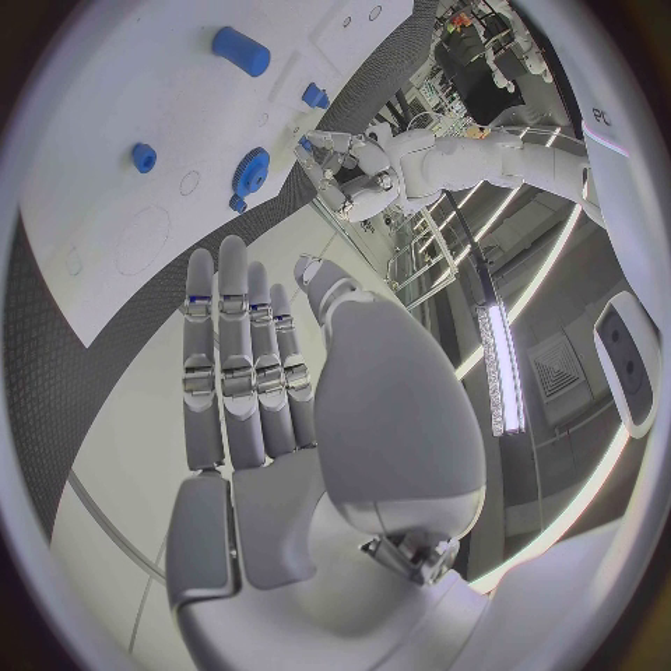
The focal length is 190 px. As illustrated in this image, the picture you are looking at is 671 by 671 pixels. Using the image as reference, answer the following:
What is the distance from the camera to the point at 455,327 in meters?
2.178

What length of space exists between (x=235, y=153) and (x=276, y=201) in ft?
0.865

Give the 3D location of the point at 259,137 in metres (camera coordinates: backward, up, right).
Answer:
(-0.179, 0.199, -0.087)

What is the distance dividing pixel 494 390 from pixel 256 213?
802mm

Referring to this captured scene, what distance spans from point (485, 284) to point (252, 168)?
808mm

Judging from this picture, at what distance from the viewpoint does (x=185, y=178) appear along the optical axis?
128 millimetres

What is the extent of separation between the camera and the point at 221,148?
0.143 m

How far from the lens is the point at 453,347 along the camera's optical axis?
2.089 metres

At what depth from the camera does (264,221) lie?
1.473 ft

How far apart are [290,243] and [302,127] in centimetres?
74.9

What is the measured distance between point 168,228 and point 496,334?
84.1cm

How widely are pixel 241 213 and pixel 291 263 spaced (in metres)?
0.702

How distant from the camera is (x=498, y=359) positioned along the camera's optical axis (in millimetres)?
482

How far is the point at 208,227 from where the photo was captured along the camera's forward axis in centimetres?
22.7

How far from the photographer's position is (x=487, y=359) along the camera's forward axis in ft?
1.687

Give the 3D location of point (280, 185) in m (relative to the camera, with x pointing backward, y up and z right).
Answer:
(-0.350, 0.258, -0.104)

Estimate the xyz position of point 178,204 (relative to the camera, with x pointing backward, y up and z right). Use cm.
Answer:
(-14.3, 11.0, -15.8)

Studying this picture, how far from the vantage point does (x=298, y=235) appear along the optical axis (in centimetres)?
100.2
